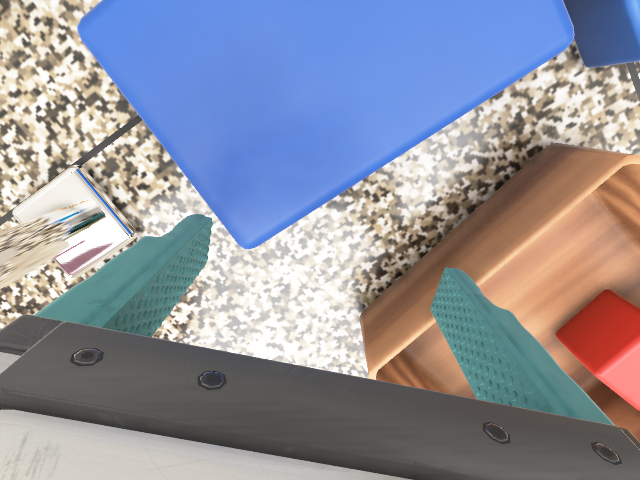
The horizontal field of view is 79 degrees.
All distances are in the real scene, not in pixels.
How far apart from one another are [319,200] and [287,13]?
0.089m

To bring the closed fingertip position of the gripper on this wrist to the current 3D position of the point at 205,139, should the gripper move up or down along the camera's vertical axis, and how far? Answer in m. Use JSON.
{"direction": "up", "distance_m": 0.063}

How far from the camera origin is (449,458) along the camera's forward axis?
2.39 inches

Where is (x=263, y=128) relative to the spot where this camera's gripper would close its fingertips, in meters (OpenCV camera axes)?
(-0.031, -0.068, 0.009)

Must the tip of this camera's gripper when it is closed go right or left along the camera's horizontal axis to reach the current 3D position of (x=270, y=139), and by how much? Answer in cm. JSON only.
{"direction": "left", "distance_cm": 2.8}

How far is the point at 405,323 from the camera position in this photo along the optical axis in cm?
22.8

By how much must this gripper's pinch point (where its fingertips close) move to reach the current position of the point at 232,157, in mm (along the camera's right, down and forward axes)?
(-48, -54, 14)

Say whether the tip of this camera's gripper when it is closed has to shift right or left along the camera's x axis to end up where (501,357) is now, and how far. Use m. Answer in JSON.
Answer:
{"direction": "right", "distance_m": 0.055}

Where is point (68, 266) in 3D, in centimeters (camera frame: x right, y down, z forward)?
(-17.3, 1.8, 26.7)

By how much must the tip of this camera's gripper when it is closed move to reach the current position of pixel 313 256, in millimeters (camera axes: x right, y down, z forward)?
(-7, 0, 90)

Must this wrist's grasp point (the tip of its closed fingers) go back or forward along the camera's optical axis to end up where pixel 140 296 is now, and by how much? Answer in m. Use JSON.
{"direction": "back", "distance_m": 0.076}

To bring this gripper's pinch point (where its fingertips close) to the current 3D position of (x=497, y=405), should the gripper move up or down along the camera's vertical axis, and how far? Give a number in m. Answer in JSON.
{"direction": "down", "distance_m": 0.020}

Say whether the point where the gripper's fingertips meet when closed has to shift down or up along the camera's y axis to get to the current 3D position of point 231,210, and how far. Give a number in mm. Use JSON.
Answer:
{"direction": "up", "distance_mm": 28}

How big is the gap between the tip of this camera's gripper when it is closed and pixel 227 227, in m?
0.064

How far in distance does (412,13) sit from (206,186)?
13.0cm

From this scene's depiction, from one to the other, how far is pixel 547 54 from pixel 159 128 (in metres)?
0.191

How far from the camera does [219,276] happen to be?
281mm

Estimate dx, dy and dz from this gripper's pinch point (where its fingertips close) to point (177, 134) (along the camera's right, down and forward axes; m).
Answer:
(-0.075, -0.065, 0.010)

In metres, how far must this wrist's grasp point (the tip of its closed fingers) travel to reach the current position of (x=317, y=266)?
0.093

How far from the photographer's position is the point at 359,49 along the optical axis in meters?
0.182
